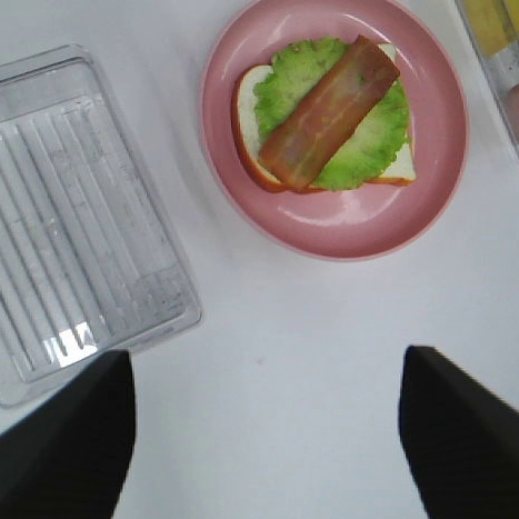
[request] How far am I from the bacon strip at (296, 152), measured at the fingertips?
[reply] approximately 0.283 m
